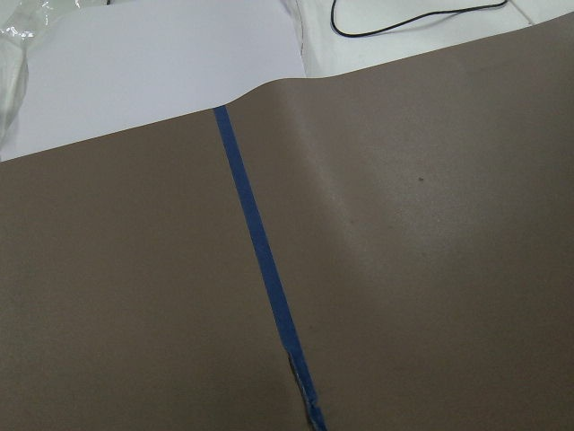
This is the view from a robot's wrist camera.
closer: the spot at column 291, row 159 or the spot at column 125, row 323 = spot at column 125, row 323
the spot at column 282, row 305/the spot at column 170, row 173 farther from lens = spot at column 170, row 173
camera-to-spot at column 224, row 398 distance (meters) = 0.234
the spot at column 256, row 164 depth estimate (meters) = 0.309
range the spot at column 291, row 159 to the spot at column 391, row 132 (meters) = 0.080
